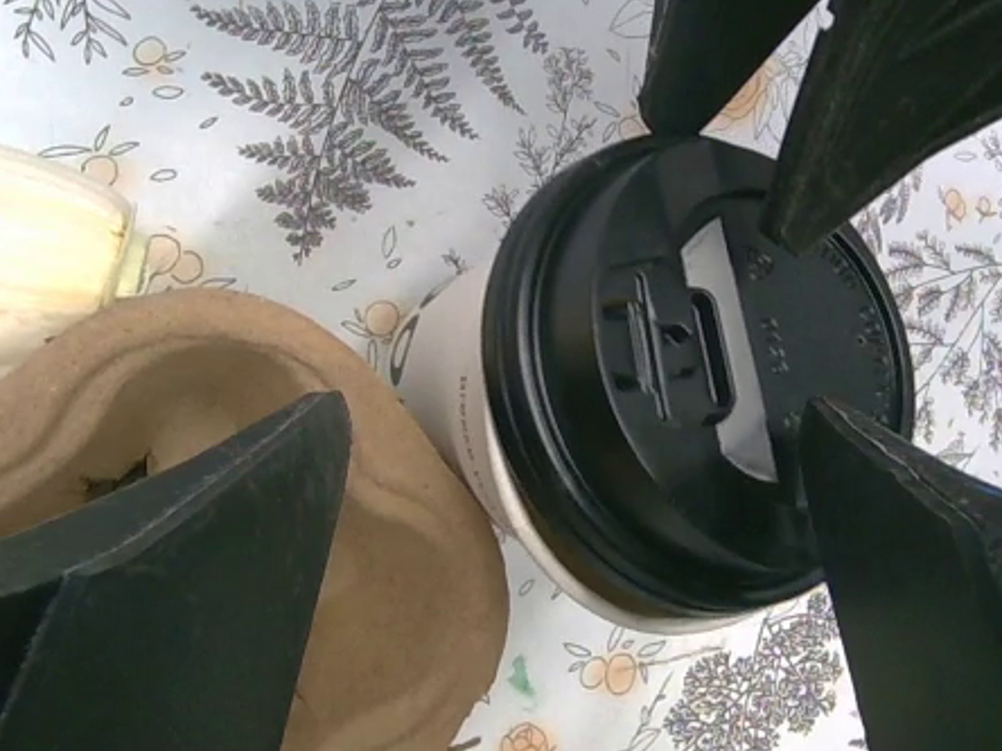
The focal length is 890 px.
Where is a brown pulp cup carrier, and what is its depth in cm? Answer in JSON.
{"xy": [156, 380], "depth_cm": 16.3}
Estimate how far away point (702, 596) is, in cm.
14.5
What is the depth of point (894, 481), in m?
0.105
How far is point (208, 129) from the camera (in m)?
0.230
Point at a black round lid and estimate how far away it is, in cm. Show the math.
Pixel: (662, 341)
Edge pixels: (621, 144), (773, 600)
Size in the image = √((773 − 621)² + (600 − 144)²) = 481 px
Physical size ≈ 8.4 cm
Depth = focal length × physical size ÷ size in the image = 890 × 8.4 ÷ 481 = 15.5 cm
